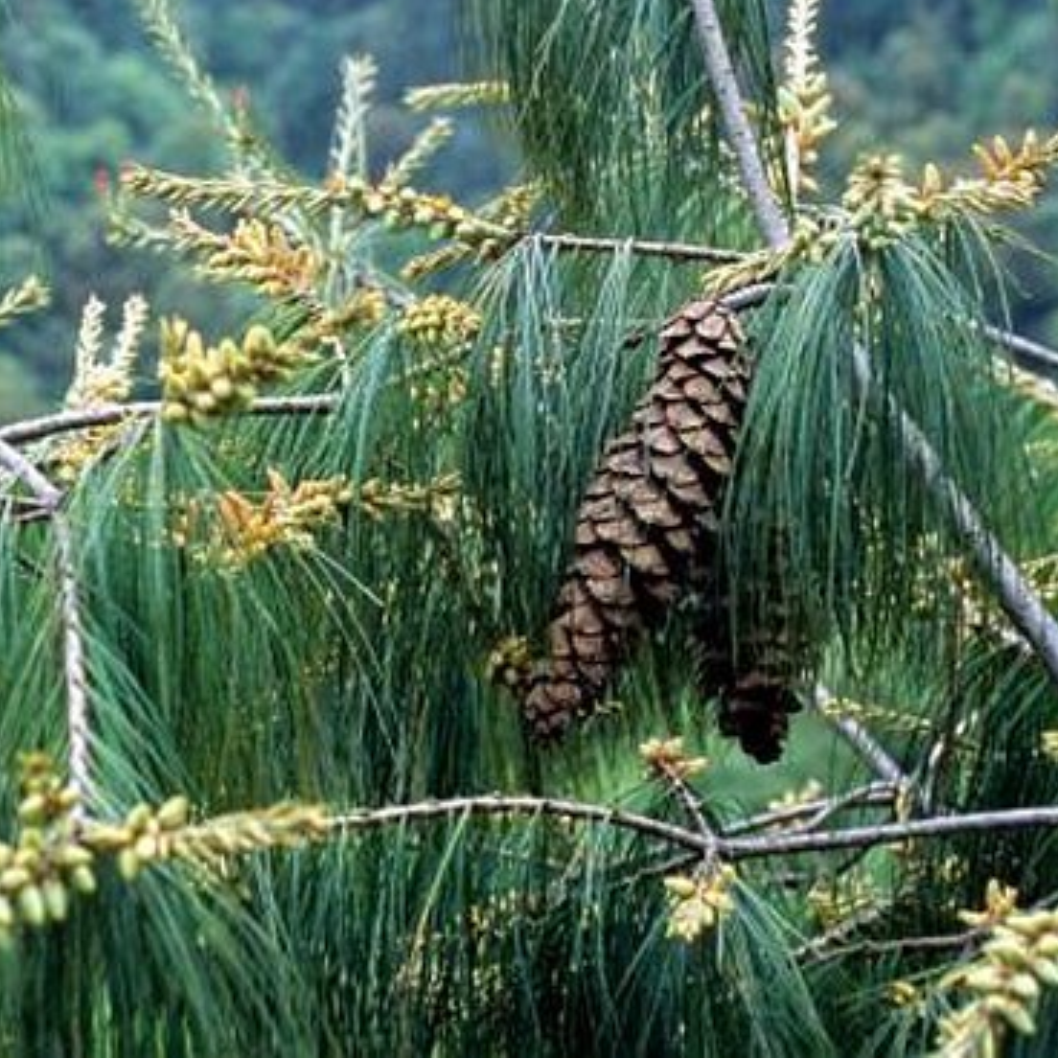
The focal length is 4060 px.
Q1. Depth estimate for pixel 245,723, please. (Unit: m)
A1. It's about 1.443 m away.

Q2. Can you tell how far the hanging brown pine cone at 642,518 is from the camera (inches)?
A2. Approximately 58.5 in.

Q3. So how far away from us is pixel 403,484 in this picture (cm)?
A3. Close to 162.1 cm.

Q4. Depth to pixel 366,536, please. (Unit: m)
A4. I'd estimate 1.629 m.

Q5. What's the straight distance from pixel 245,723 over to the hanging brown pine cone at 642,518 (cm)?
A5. About 16.8 cm.

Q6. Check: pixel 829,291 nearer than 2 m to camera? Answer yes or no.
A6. Yes.

